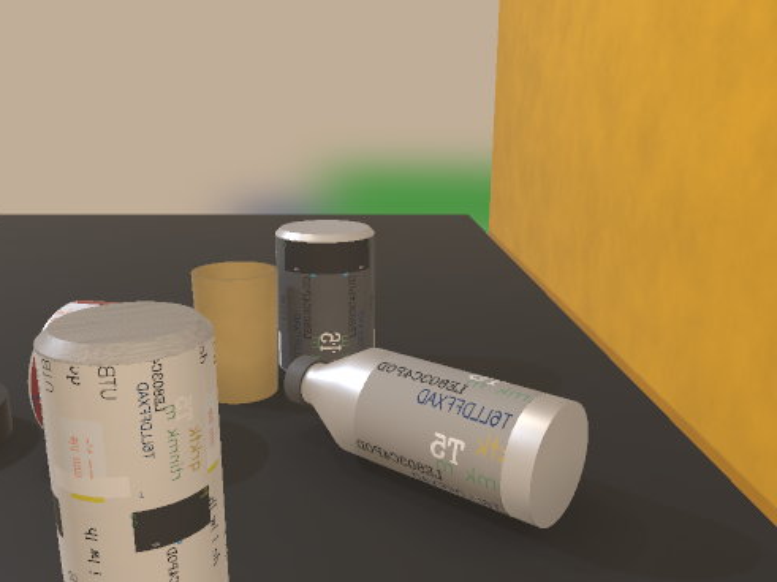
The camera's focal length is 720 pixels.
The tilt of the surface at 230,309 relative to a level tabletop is 88 deg.
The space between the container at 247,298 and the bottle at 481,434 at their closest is 48 millimetres.
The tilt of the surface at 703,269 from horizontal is 90 deg.
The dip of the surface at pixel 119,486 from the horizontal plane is 90 deg.
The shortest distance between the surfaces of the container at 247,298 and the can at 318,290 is 10 millimetres.
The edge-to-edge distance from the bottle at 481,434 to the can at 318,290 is 58 millimetres.
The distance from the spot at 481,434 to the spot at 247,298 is 201 millimetres.
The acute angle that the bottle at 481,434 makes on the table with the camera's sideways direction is 38 deg.
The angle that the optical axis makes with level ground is 15 deg.
